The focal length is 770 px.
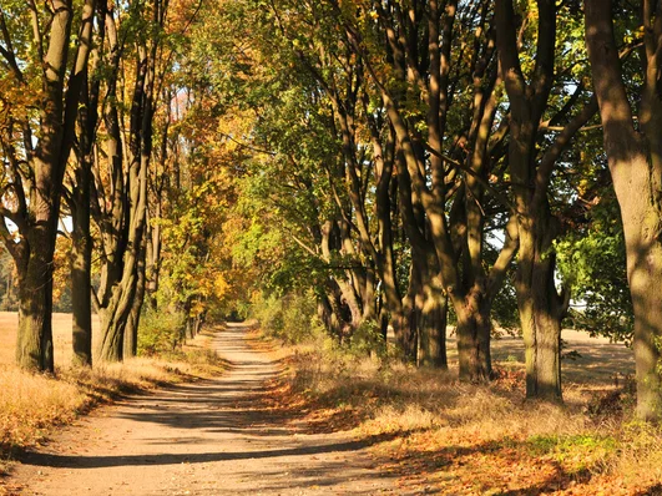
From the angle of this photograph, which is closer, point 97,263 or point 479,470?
point 479,470

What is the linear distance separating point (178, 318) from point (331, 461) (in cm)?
2550

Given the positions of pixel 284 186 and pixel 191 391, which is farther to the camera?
pixel 284 186

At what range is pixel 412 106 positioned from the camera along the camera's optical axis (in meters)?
15.7

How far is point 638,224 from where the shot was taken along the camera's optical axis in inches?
361

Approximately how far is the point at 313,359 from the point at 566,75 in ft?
53.1

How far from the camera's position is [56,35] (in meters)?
16.0

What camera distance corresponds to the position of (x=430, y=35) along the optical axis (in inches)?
650

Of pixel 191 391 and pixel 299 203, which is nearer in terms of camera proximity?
pixel 191 391

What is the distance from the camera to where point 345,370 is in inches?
824

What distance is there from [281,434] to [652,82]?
813cm

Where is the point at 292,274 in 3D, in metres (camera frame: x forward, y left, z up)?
(29.82, 1.50, -1.04)

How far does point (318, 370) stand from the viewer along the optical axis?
22425 mm

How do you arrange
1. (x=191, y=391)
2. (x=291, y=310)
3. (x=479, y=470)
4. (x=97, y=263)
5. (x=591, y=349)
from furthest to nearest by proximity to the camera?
1. (x=591, y=349)
2. (x=291, y=310)
3. (x=97, y=263)
4. (x=191, y=391)
5. (x=479, y=470)

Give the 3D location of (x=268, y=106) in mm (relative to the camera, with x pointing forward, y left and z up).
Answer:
(25015, 2023, 4594)

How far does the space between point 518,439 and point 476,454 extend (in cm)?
69

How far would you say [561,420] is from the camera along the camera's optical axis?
32.9 feet

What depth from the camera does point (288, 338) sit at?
54367 mm

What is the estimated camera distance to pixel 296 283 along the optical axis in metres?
30.9

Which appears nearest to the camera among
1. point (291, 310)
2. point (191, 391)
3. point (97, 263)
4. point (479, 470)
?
point (479, 470)

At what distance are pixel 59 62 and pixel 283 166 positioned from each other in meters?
12.7

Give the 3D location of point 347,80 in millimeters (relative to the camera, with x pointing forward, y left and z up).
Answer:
(23341, -492, 5084)

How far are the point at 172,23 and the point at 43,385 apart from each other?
52.1 feet
